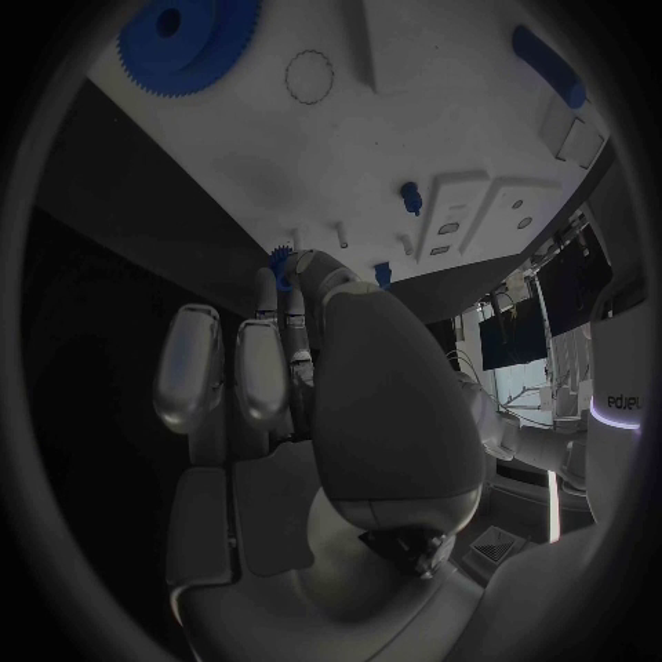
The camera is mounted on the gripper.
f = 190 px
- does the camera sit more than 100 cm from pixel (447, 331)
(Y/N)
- Y
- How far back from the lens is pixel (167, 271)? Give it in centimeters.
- Close to 15.4 cm.
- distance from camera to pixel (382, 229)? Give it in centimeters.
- Pixel (382, 229) sits about 16.6 cm away.
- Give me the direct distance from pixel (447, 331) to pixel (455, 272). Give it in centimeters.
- Close to 165.7 cm.
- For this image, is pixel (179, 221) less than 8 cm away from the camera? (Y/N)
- N
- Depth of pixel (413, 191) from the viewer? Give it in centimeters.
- Roughly 11.7 cm from the viewpoint.
